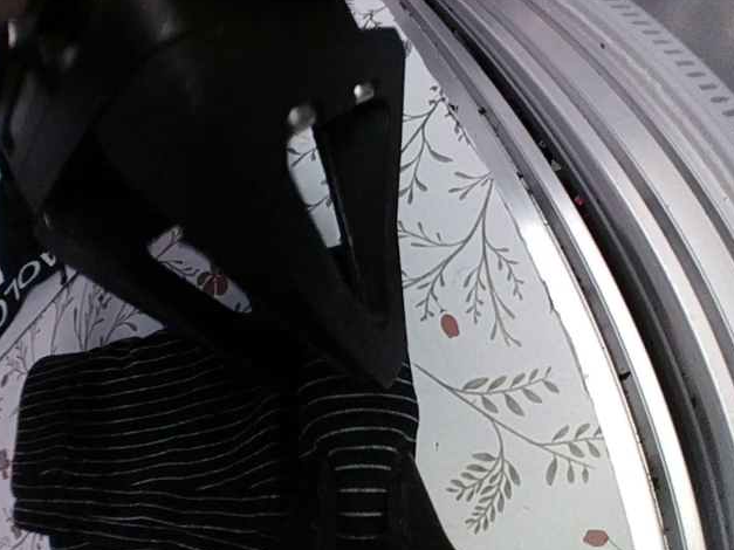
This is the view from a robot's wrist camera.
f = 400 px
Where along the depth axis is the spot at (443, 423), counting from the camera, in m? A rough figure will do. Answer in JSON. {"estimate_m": 0.12}
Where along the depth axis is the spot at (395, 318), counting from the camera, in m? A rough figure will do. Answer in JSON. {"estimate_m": 0.09}
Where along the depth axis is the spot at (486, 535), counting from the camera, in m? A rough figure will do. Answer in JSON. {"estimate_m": 0.10}
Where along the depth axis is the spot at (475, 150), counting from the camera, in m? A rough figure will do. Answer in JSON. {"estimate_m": 0.16}
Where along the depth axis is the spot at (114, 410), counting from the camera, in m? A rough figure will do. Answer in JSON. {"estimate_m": 0.13}
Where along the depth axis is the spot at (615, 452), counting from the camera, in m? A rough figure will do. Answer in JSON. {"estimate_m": 0.10}
